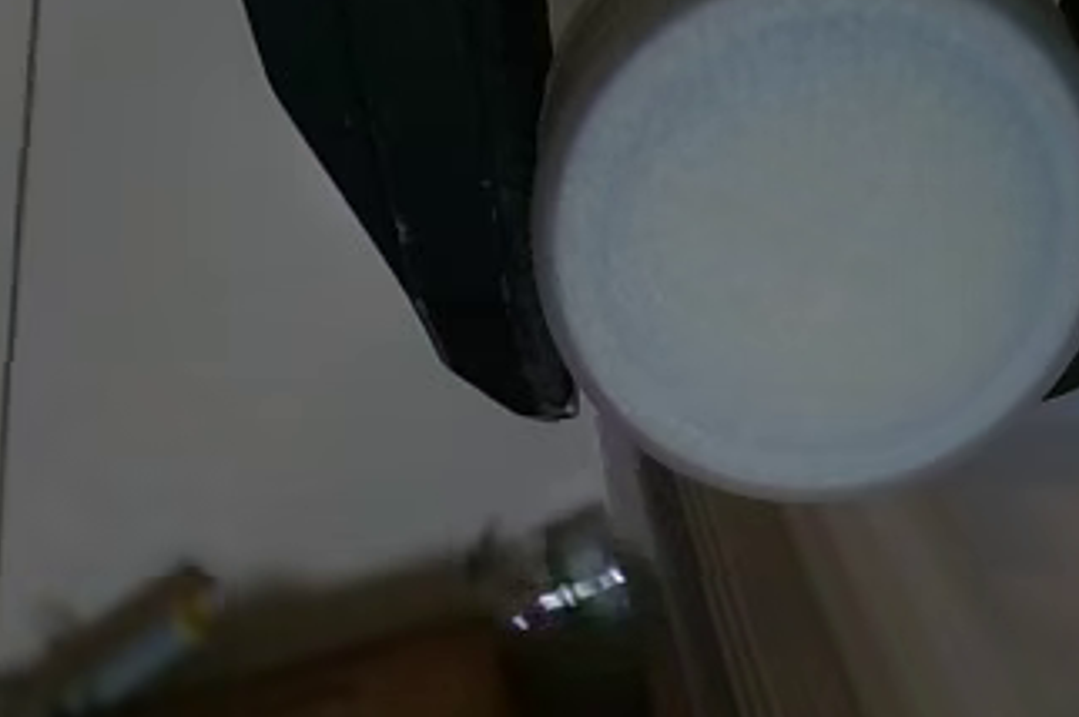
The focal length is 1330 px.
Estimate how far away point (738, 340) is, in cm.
8.2
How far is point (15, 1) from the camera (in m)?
0.712
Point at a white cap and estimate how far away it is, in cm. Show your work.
Position in the image: (826, 206)
Edge pixels: (550, 321), (1077, 57)
Span in pixels = √((1077 - 550)² + (321 - 57)²) = 589 px
Physical span ≈ 3.4 cm
Depth = focal length · physical span / span in pixels = 1330 · 3.4 / 589 = 7.7 cm
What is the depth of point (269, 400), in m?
0.868
